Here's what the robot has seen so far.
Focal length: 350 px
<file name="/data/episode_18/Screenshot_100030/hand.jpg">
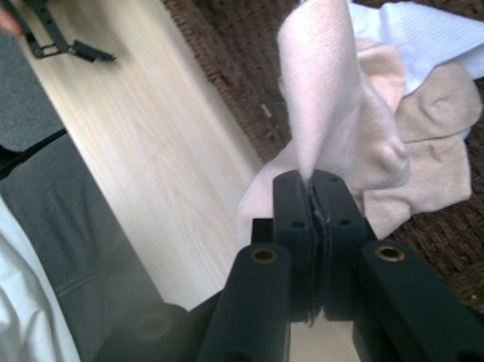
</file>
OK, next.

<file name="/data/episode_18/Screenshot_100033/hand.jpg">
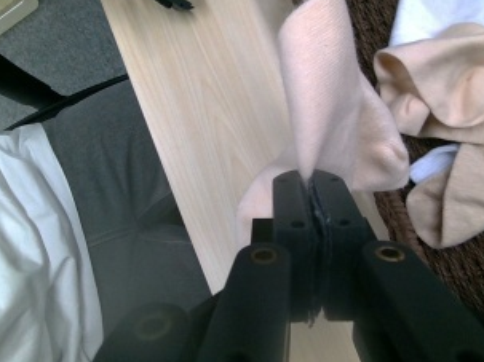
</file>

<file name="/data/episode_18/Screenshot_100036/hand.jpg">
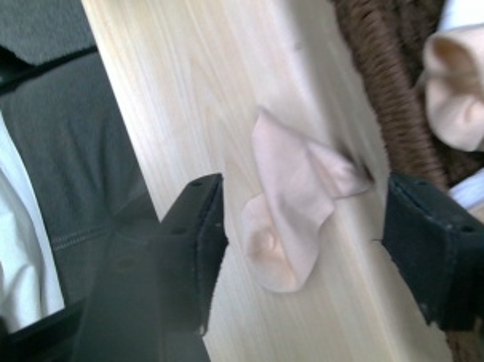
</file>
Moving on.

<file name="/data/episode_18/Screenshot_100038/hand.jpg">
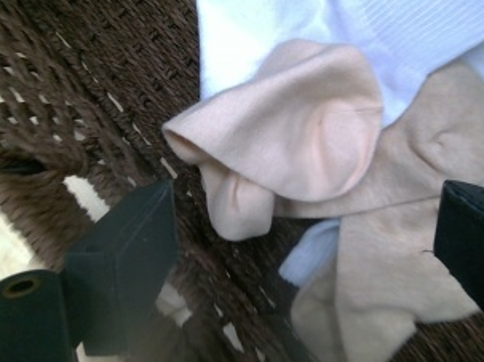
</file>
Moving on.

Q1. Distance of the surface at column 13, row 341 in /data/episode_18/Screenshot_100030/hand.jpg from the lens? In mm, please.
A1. Estimated at 433 millimetres.

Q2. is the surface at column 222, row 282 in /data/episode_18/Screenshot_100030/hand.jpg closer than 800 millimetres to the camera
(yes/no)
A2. Yes

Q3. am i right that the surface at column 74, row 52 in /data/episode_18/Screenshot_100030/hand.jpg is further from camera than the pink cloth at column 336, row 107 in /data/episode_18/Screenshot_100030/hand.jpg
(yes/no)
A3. Yes

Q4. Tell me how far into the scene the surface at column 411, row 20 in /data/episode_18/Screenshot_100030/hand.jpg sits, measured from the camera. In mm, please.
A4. I'd estimate 288 millimetres.

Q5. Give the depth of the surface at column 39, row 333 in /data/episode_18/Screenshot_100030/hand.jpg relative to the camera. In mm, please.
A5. Its depth is about 449 millimetres.

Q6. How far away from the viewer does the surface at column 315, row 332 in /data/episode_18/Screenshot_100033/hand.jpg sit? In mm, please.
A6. 318 millimetres, roughly.

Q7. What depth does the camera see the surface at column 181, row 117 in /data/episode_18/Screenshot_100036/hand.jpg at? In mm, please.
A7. I'd estimate 279 millimetres.

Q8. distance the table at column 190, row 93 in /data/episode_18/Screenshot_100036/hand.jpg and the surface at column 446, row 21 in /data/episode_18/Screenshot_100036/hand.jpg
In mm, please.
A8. approx 186 millimetres

